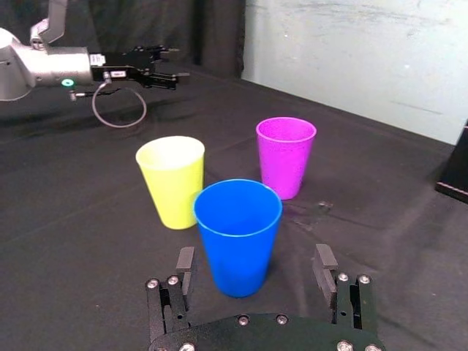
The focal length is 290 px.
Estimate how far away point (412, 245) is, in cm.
28.1
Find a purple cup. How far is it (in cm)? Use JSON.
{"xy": [286, 156], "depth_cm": 30.0}
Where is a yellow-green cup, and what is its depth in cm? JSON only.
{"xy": [172, 179], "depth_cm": 25.5}
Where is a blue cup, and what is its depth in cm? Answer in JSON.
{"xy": [238, 226], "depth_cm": 25.8}
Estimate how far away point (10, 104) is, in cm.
62.8
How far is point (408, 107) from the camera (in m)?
0.720
